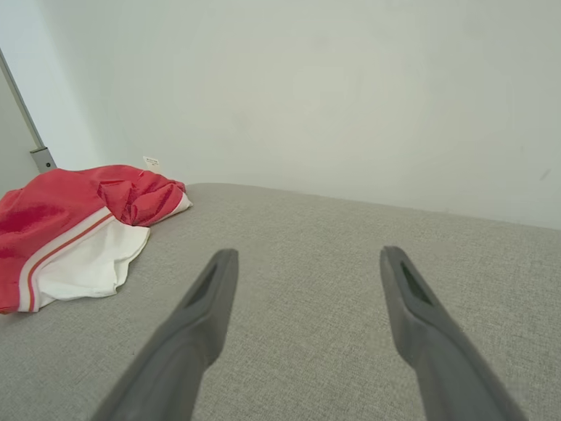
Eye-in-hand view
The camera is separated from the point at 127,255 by 40.6 cm.
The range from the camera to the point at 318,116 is 62.4 cm.
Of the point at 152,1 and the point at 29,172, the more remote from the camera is the point at 29,172.
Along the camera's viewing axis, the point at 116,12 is 83.1 cm out.
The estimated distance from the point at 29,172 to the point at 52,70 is 29.8 cm.
